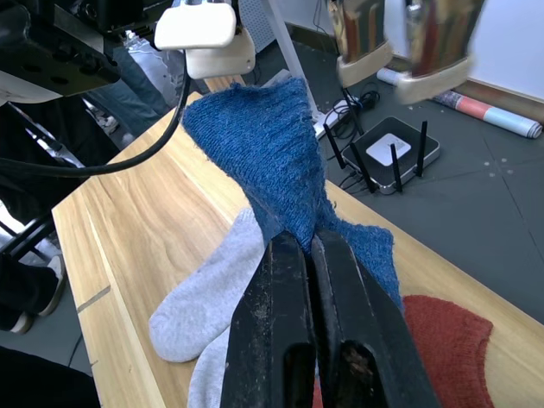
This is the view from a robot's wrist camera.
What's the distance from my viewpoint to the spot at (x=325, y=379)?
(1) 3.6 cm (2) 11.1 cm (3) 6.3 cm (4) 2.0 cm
(3)
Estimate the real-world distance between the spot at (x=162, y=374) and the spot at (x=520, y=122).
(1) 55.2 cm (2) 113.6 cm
(2)
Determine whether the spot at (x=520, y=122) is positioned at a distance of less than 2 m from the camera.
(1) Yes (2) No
(1)
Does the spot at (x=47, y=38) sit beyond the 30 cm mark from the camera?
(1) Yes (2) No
(2)
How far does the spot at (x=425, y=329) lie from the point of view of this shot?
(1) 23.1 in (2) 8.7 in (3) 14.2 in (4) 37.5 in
(2)
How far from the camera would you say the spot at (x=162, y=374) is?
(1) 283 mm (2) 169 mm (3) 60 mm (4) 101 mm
(1)
